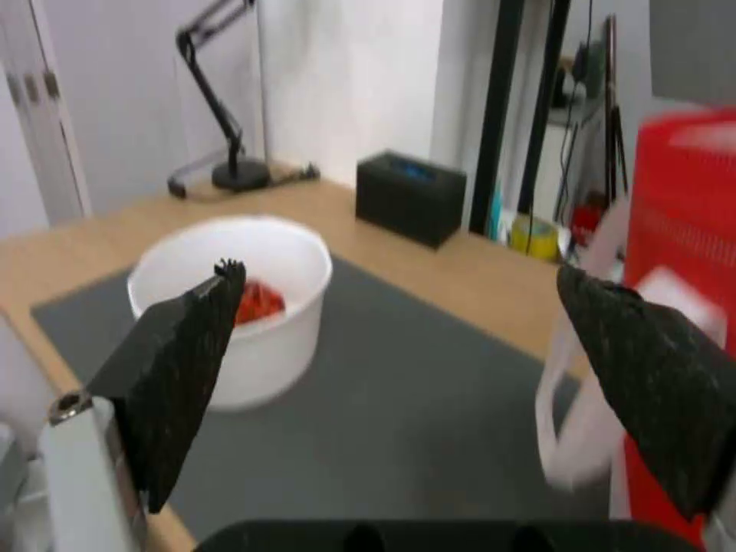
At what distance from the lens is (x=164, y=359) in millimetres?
80

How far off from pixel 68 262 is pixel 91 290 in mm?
103

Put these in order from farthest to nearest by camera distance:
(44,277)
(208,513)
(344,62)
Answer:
(344,62)
(44,277)
(208,513)

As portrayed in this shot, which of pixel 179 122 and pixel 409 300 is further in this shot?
pixel 179 122

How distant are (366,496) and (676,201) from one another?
29.9cm

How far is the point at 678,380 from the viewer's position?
0.080 metres

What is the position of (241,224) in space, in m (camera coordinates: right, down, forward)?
(-0.183, -0.058, 0.541)

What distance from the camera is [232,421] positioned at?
1.336 ft

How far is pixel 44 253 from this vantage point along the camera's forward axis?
638mm

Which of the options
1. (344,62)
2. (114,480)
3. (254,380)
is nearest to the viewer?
(114,480)

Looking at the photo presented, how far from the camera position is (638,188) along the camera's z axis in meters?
0.167

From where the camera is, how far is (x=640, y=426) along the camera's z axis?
91 millimetres

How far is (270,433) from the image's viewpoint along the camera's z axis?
398 millimetres

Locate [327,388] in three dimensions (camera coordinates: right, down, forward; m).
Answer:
(-0.048, 0.100, 0.448)

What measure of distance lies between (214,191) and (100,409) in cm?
90.6

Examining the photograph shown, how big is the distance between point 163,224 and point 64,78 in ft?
1.577

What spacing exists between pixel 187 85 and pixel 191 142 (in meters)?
0.139

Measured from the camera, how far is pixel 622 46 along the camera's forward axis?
230.0 centimetres

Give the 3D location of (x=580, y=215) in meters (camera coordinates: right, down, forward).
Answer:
(1.395, -0.306, 2.417)

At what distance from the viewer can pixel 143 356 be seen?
0.257ft

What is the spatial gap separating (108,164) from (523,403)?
3.882ft

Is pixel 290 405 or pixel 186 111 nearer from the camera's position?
pixel 290 405

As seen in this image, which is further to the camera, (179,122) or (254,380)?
(179,122)
